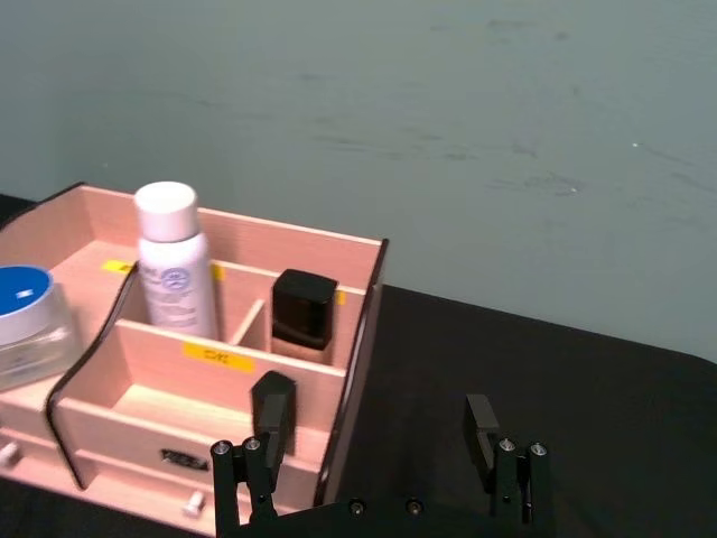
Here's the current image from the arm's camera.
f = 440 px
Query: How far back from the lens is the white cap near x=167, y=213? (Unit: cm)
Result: 25.8 centimeters
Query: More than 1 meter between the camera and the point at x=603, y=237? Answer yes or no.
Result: No
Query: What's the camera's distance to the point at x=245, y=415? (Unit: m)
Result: 0.312 meters
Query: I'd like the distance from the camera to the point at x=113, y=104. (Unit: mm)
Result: 518 millimeters
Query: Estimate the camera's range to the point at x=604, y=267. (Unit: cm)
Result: 47.9 centimeters
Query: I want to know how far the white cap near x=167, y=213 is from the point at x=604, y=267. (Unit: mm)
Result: 442 millimeters
